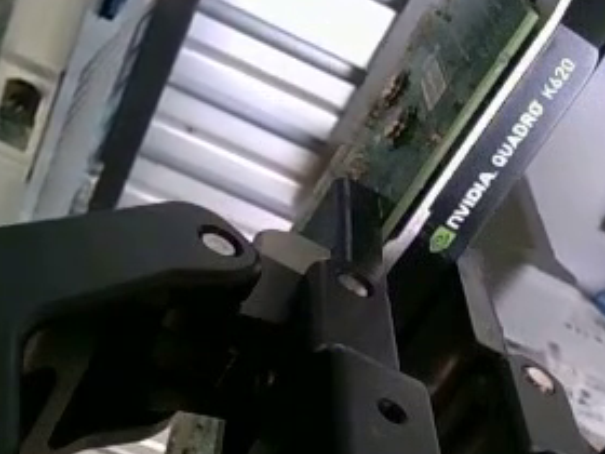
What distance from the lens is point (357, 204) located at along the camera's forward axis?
139 millimetres

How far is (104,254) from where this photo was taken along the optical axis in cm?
9.5

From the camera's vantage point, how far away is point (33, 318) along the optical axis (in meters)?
0.082

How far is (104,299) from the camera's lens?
0.090 meters

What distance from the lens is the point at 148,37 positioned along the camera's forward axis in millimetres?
376

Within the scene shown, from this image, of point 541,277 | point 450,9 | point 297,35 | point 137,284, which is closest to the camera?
point 137,284

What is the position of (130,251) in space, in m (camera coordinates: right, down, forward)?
(-0.019, 0.003, 0.098)

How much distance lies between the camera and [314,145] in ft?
1.374

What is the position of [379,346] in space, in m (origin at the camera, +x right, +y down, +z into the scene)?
(0.009, 0.015, 0.103)

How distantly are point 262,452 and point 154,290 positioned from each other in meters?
0.023

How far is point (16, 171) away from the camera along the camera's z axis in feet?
0.804

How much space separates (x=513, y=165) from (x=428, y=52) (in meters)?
0.033

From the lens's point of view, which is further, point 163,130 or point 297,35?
point 163,130

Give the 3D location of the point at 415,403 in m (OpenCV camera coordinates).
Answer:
(0.013, 0.019, 0.092)

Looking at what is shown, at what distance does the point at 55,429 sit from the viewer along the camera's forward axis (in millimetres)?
95

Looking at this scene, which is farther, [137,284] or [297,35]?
[297,35]

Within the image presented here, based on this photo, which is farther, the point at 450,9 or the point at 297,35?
the point at 297,35

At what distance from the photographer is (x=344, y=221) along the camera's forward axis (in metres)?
0.133

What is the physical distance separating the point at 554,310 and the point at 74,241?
22.4cm

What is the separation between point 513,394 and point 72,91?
184 mm

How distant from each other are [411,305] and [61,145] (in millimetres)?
174

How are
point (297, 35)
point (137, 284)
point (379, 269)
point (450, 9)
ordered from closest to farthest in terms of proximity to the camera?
point (137, 284) → point (379, 269) → point (450, 9) → point (297, 35)

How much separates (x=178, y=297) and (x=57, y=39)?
14.7 cm
